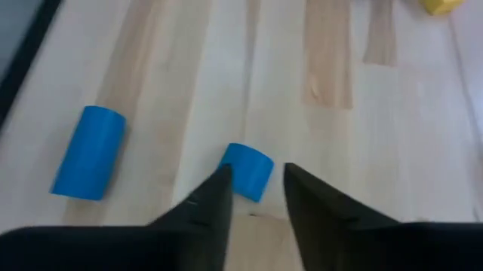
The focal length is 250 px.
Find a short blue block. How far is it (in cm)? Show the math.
Location: (247, 172)
Edge pixels: (220, 160), (268, 181)
Apparent span = sqrt((268 - 220)^2 + (181 - 160)^2) = 52 px
Actual span: about 3.7 cm
Distance from the camera = focal length * actual span / apparent span = 250 * 3.7 / 52 = 17.8 cm
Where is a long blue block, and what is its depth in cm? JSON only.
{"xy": [89, 153], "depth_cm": 15.9}
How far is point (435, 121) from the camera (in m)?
0.203
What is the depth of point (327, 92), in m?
0.208
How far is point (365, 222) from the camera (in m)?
0.059
